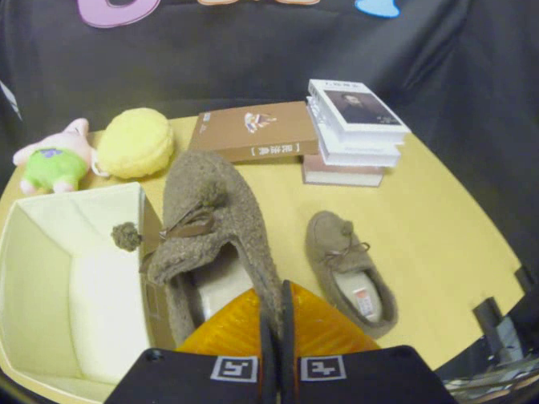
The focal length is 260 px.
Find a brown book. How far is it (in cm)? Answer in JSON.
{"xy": [261, 131], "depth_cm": 55.2}
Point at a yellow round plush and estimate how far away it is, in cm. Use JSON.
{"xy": [136, 139], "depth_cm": 43.9}
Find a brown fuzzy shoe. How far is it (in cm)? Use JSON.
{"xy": [354, 288], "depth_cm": 31.4}
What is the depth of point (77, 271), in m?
0.311
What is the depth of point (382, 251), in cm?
42.7
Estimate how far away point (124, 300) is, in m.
0.299
